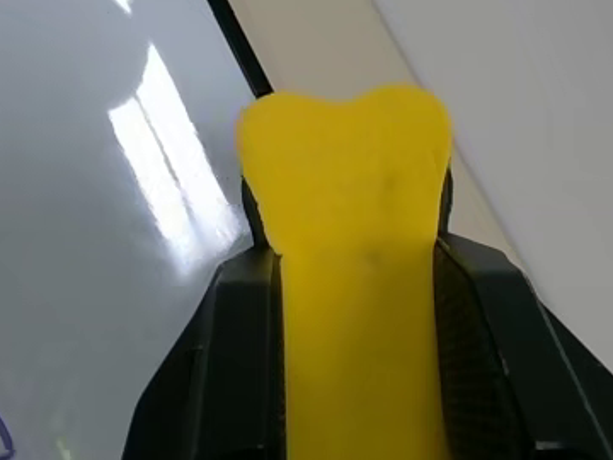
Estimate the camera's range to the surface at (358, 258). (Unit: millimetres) 94 millimetres from the camera.
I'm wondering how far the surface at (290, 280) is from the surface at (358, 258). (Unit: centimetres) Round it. That's roughly 1 centimetre.
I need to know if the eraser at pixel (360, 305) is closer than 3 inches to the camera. No
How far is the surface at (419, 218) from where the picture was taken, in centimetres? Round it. Close to 10 centimetres.
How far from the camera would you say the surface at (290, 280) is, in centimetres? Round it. About 9 centimetres.
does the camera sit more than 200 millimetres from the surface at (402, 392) No
